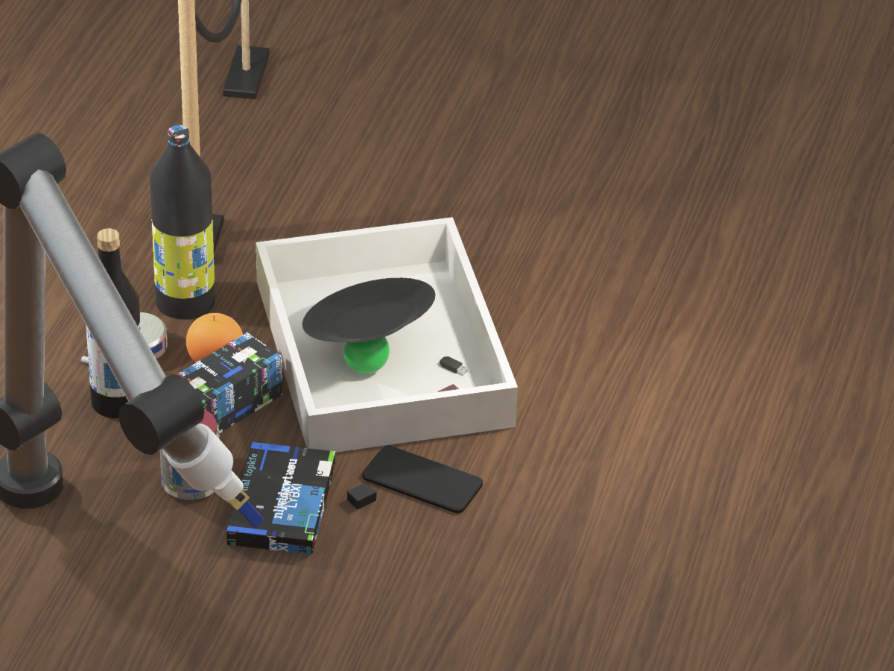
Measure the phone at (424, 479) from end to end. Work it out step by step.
Actual span ≈ 15.8 cm
Endpoints: (371, 460), (473, 497)
Span in pixels = √((473 - 371)² + (497 - 460)²) = 109 px
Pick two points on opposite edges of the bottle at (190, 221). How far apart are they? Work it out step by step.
Actual span ≈ 8.7 cm
Endpoints: (151, 223), (212, 221)
Span in pixels = √((212 - 151)² + (223 - 221)²) = 61 px
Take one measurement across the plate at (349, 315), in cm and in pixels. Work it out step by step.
Actual span ≈ 19.6 cm
Endpoints: (303, 328), (434, 293)
Span in pixels = √((434 - 303)² + (328 - 293)²) = 136 px
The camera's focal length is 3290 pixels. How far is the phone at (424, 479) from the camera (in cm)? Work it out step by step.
Depth = focal length × actual span / span in pixels = 3290 × 15.8 / 109 = 476.9 cm
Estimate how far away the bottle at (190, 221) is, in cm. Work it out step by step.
Depth = focal length × actual span / span in pixels = 3290 × 8.7 / 61 = 469.2 cm
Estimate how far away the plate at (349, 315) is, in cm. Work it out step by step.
Depth = focal length × actual span / span in pixels = 3290 × 19.6 / 136 = 474.1 cm
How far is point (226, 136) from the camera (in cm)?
521.0
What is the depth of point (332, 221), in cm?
504.7
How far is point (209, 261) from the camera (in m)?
4.819
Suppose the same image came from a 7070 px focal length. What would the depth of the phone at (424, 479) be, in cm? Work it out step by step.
Depth = focal length × actual span / span in pixels = 7070 × 15.8 / 109 = 1024.8 cm
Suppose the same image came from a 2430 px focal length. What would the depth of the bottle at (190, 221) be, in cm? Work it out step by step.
Depth = focal length × actual span / span in pixels = 2430 × 8.7 / 61 = 346.6 cm
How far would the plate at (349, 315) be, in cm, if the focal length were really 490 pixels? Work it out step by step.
Depth = focal length × actual span / span in pixels = 490 × 19.6 / 136 = 70.6 cm
